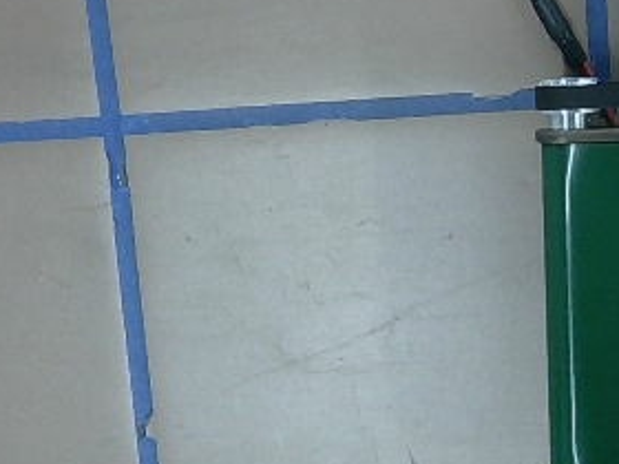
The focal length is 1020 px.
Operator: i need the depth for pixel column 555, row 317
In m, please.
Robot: 0.423 m.
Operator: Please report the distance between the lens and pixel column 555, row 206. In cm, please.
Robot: 41.4 cm.
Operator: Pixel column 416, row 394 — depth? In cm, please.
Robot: 51.5 cm.
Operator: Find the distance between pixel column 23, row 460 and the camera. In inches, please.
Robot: 22.1 in.
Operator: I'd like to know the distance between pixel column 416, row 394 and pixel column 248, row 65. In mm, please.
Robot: 182 mm.
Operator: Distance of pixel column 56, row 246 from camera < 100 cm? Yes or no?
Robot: Yes.
